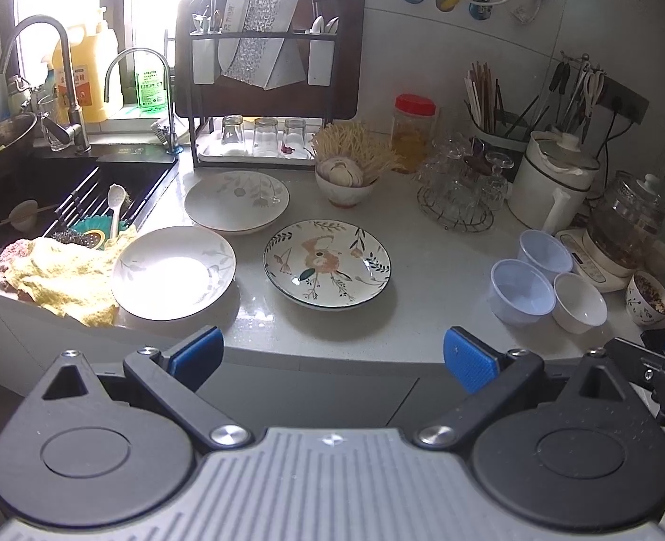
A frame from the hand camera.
Prompt: Next, the distance between the pale grey stone countertop near column 429, row 291 and the crumpled yellow cloth near column 61, row 277.
Response: ~58.4 centimetres

Prompt: depth check: the black dish rack near column 259, row 107 beyond point column 217, row 241?
Response: Yes

Prompt: Compared with point column 155, row 311, is point column 405, row 193 closer to the camera?
Response: No

Prompt: The crumpled yellow cloth near column 61, row 277 or point column 218, row 345: which one is farther away from the camera?
Response: The crumpled yellow cloth near column 61, row 277

Prompt: In this image, is the pale grey stone countertop near column 429, row 291 over 34 centimetres away from the camera?
Response: Yes

Prompt: At what distance from the camera does point column 247, row 274 appear?
Response: ~52.1 centimetres

Prompt: Point column 382, row 59 — depth?
Response: ~70.1 centimetres

